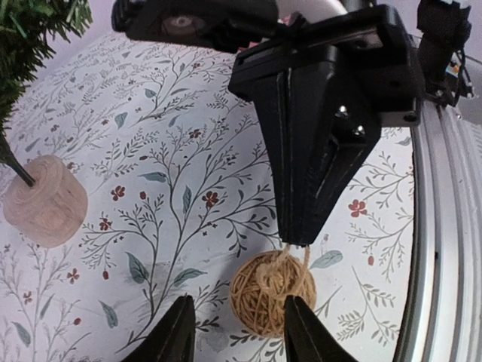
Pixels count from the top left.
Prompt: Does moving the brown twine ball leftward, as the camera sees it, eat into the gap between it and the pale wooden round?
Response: yes

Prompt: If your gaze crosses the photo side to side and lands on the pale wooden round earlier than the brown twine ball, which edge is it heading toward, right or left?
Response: right

